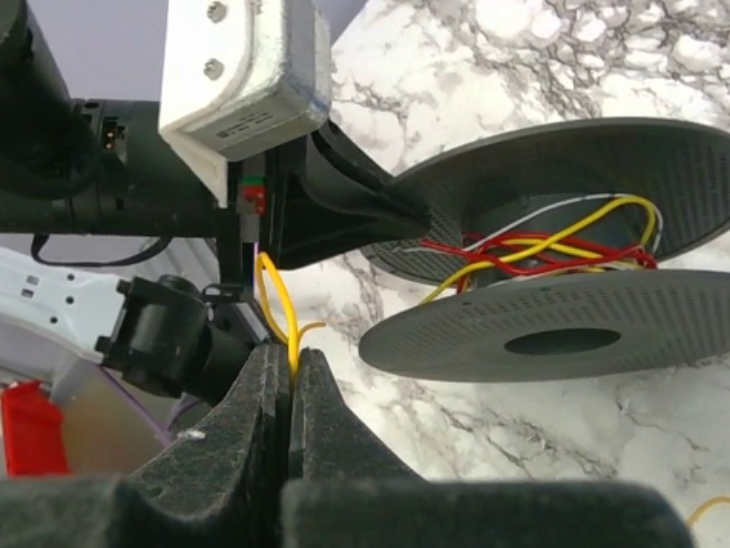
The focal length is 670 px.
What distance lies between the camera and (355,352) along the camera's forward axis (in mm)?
544

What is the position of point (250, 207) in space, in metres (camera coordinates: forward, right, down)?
(0.234, -0.041, -0.023)

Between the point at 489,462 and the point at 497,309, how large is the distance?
0.209 meters

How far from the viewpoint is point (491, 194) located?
30.6cm

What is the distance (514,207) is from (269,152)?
0.133 metres

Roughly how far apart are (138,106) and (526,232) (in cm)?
17.7

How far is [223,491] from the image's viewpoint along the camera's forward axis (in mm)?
69

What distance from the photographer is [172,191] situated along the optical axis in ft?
0.823

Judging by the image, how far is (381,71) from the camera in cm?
67.5

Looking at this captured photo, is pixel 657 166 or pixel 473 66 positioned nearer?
pixel 657 166

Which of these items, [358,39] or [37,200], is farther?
[358,39]

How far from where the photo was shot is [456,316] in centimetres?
26.8

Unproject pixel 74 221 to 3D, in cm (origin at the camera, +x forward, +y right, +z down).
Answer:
(25.5, -11.5, -2.1)

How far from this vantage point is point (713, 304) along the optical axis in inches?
10.20

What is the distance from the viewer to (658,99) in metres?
0.474

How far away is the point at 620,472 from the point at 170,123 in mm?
324

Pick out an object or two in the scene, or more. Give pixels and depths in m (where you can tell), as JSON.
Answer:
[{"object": "yellow cable", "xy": [292, 332]}, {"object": "spool", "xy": [586, 321], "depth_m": 0.273}]

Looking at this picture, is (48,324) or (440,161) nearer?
(440,161)
